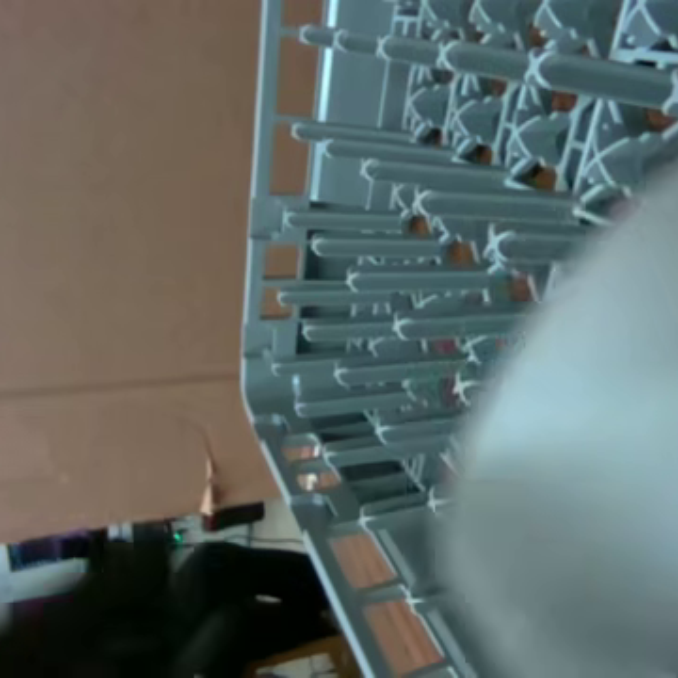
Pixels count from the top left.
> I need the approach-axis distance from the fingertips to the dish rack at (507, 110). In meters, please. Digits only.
0.257
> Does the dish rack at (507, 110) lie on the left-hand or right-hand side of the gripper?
right
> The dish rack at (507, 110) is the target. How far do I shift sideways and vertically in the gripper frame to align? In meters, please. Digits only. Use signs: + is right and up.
0.050, 0.042
